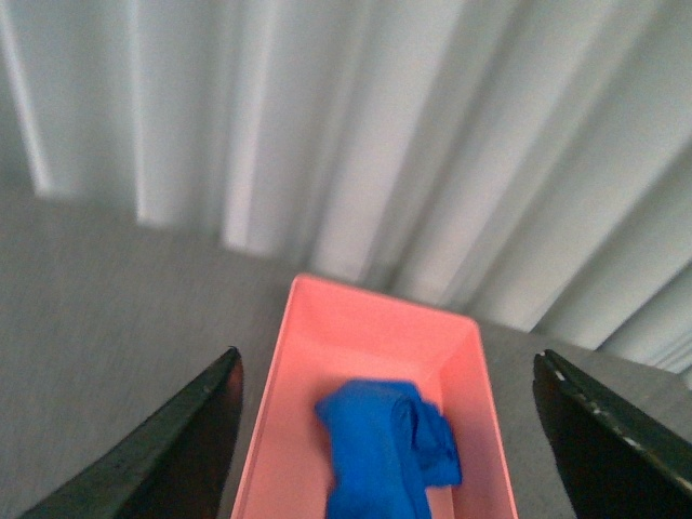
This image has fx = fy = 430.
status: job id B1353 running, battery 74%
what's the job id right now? the job id is B1353.
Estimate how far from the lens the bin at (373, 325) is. Approx. 58.4 cm
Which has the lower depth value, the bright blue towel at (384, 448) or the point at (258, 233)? The bright blue towel at (384, 448)
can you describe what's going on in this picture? a pinkish-red bin with a crumpled blue cloth in it sits on a dark grey surface. pale grey curtain-like folds hang behind it, and two dark gripper fingers poke in from the lower left and right.
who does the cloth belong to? can't tell from the photo.
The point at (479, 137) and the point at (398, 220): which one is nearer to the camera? The point at (479, 137)
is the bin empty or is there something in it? it's not empty, there's some cloth inside it.
